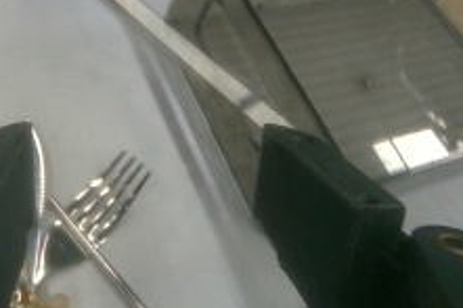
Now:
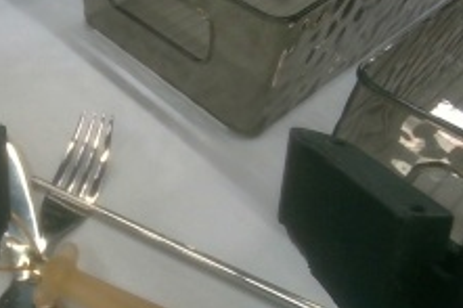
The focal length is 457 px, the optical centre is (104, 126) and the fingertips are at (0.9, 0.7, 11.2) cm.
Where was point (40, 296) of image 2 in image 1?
out of view
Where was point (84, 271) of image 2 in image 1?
out of view
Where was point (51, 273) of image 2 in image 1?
out of view
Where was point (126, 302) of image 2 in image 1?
out of view
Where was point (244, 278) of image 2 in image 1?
out of view
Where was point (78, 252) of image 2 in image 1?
[67, 306]
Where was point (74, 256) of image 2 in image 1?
out of view
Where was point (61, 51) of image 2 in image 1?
[124, 53]
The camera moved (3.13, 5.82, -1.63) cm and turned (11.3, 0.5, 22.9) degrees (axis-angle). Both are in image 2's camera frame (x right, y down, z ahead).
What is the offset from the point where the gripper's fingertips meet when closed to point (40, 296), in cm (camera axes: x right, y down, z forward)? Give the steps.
Match in image 1: out of view, so can't triangulate
Depth by eye ~ 17.7 cm
Right of the camera = (x - centre x) * depth / focal length = (40 - 104) * 17.7 / 457 = -2.5 cm
Down from the camera = (y - centre y) * depth / focal length = (296 - 126) * 17.7 / 457 = 6.6 cm
From the fingertips = (right, down, depth) - fingertips = (-2.5, 6.6, 17.7) - (0.9, 0.7, 11.2) = (-3.4, 5.9, 6.5) cm
If I closed now, would that point be between the fingertips? no
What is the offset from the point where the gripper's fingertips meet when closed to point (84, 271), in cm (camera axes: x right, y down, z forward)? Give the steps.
Match in image 1: out of view, so can't triangulate
Depth by eye ~ 18.2 cm
Right of the camera = (x - centre x) * depth / focal length = (84 - 104) * 18.2 / 457 = -0.8 cm
Down from the camera = (y - centre y) * depth / focal length = (271 - 126) * 18.2 / 457 = 5.8 cm
From the fingertips = (right, down, depth) - fingertips = (-0.8, 5.8, 18.2) - (0.9, 0.7, 11.2) = (-1.7, 5.1, 7.0) cm
If I closed now, would that point be between the fingertips? no
